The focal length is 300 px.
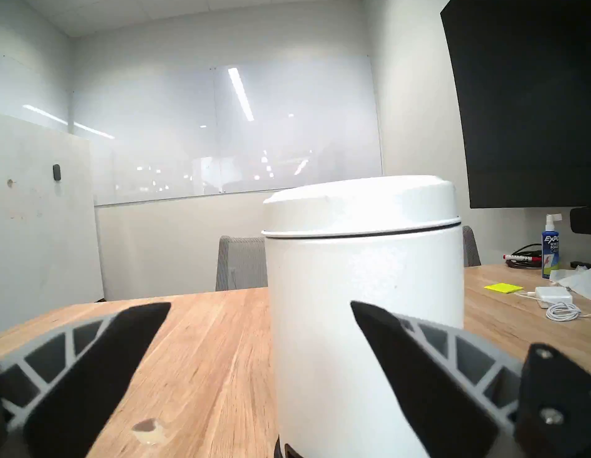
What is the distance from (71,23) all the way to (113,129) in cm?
117.1

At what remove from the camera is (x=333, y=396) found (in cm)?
20.8

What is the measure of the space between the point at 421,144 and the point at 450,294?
2076mm

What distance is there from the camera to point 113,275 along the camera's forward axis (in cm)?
273.9

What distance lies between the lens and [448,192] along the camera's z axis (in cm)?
21.7

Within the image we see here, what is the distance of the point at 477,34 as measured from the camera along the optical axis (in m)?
1.13

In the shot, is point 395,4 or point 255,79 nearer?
point 395,4

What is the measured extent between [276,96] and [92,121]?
6.114 ft

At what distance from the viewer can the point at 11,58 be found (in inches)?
70.89

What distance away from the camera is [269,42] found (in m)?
2.75

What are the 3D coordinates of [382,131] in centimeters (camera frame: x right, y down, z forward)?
(79.2, -87.7, 273.6)

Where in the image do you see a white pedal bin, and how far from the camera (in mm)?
(364, 291), 196 mm

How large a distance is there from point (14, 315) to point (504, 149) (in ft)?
9.08

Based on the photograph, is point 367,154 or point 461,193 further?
point 367,154

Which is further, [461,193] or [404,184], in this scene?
[461,193]

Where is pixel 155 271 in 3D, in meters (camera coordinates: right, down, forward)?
(-1.335, 0.407, 2.760)

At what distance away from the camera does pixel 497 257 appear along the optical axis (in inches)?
55.26

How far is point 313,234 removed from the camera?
0.20 m

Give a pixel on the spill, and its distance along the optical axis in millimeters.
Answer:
[144, 424], 332 millimeters
